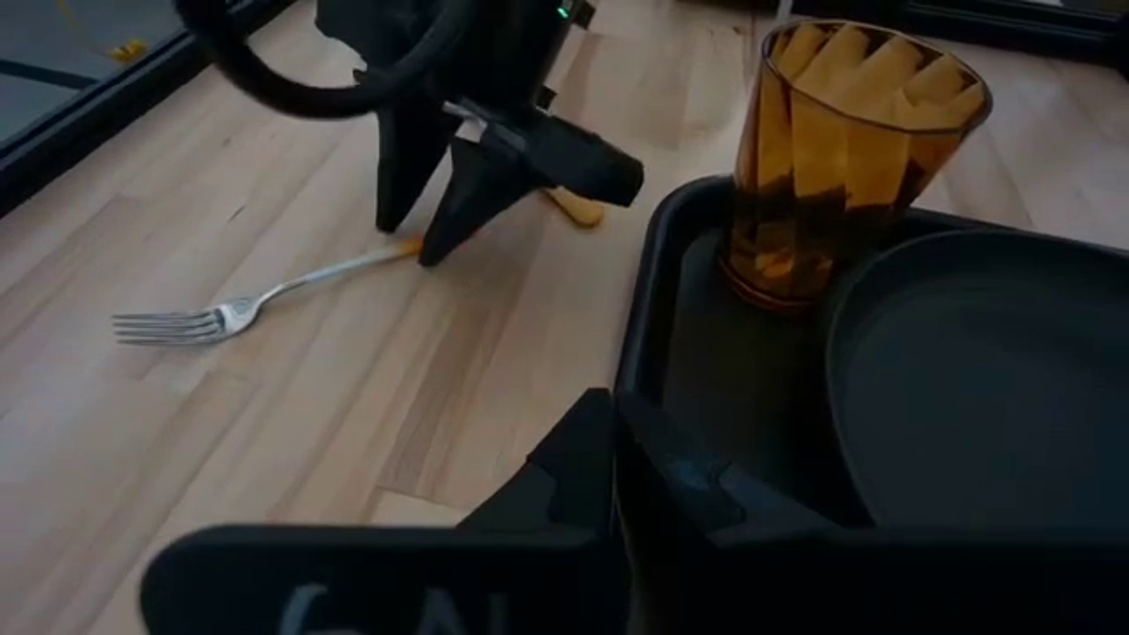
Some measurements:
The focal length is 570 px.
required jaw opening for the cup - 3.3 inches
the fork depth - 10.4 inches
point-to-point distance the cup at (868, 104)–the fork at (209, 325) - 12.8 inches
